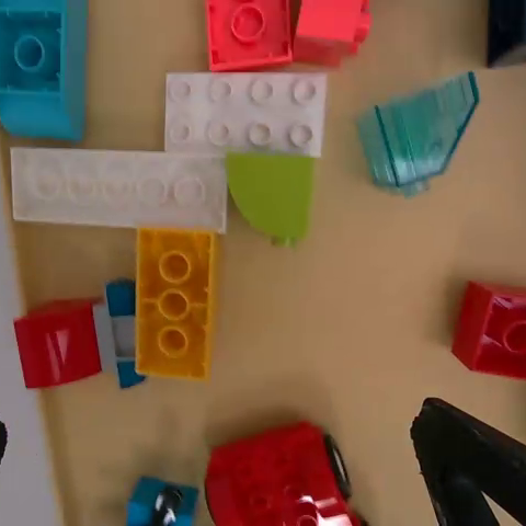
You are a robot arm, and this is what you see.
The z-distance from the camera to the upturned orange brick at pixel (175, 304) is 19 cm.
